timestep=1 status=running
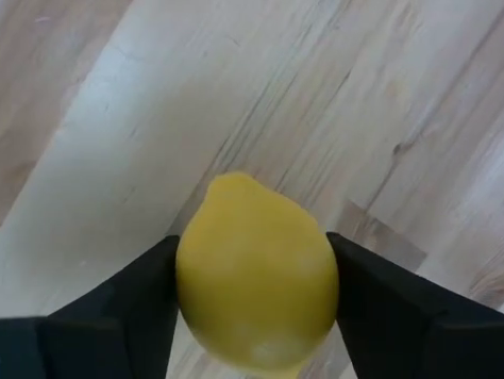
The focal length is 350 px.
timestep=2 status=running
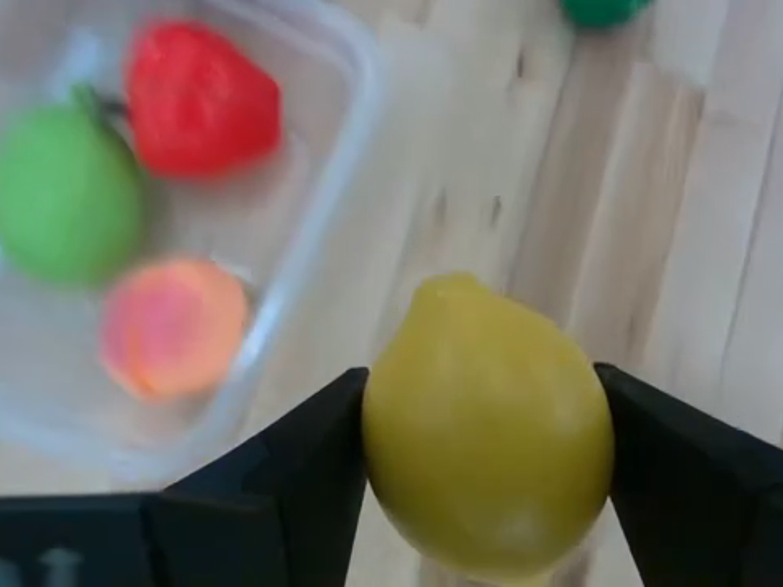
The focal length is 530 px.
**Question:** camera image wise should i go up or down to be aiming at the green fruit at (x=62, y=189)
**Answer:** Up.

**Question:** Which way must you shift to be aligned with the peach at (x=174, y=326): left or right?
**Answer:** Confirmed: left.

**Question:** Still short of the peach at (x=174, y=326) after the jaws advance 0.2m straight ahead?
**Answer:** nope

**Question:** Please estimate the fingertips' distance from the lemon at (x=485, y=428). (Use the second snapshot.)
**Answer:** roughly 0.031m

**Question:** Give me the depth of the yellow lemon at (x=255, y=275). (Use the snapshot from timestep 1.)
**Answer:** It's roughly 0.078m from the lens.

